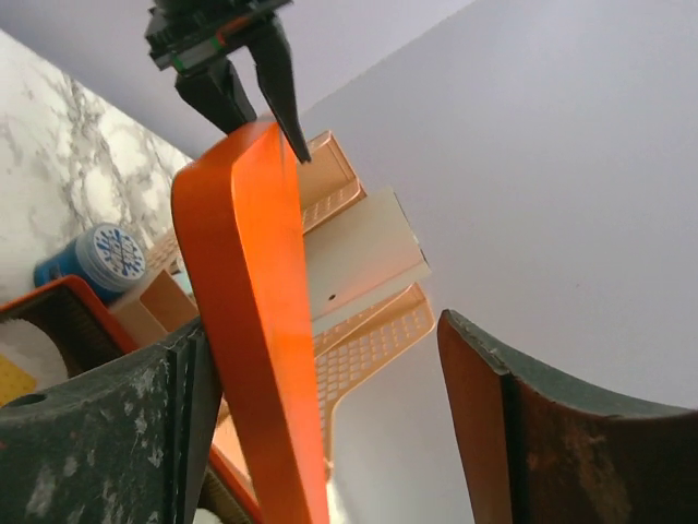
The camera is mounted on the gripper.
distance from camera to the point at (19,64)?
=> 50.1 centimetres.
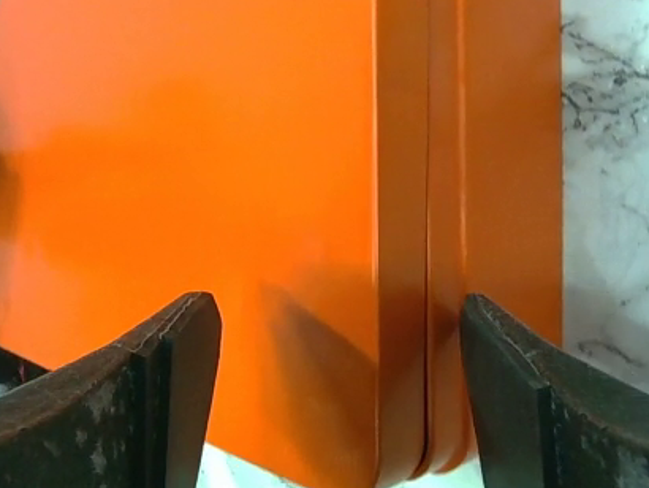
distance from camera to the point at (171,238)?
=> 19.9 centimetres.
